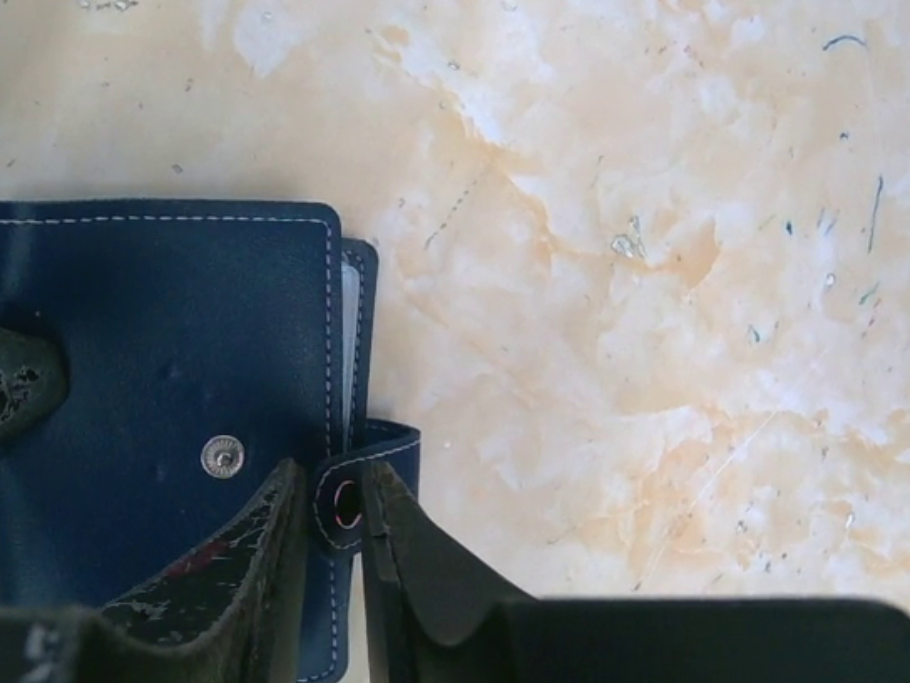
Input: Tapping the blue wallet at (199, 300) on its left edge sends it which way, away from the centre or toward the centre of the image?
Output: toward the centre
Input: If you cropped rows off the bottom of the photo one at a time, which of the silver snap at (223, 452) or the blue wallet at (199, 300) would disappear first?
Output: the silver snap
